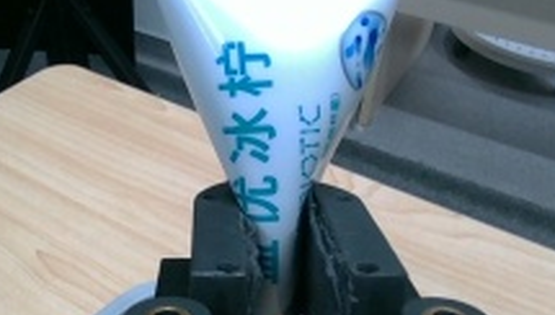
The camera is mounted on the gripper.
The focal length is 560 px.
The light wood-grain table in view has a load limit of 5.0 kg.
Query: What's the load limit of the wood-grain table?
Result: The table's load limit is 5.0 kg.
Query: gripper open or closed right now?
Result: Closed on an object
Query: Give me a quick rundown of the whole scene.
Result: Black gripper jaws are pinching the narrow part of a white tube with teal Chinese lettering and a blue oval graphic. Behind it is a light wood-grain table, with grey surfaces and some dark structure further back.
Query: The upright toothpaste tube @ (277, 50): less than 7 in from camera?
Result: Yes.
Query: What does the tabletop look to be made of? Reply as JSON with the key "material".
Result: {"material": "wood or wood-effect laminate"}
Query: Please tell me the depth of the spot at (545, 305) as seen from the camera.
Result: 13.3 in.
